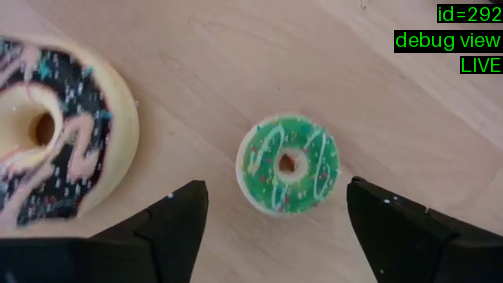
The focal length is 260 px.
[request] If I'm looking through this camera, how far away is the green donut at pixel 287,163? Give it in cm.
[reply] around 12 centimetres
